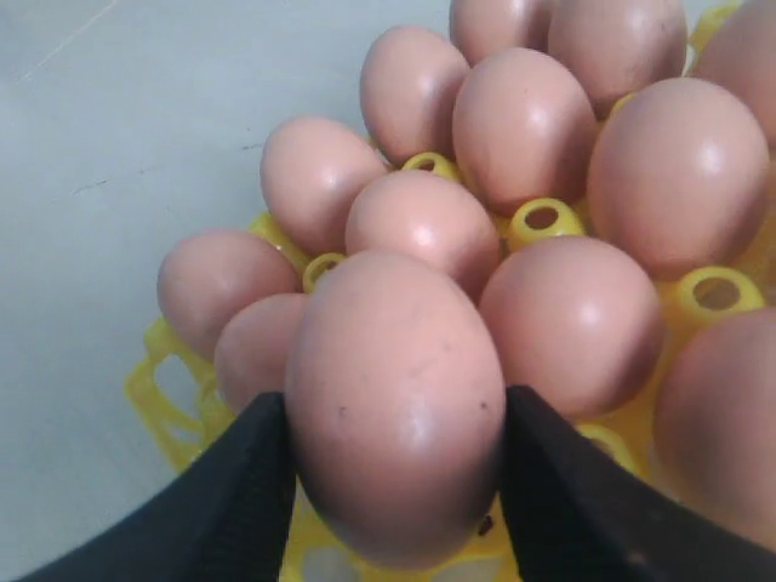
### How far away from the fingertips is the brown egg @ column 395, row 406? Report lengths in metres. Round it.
0.03

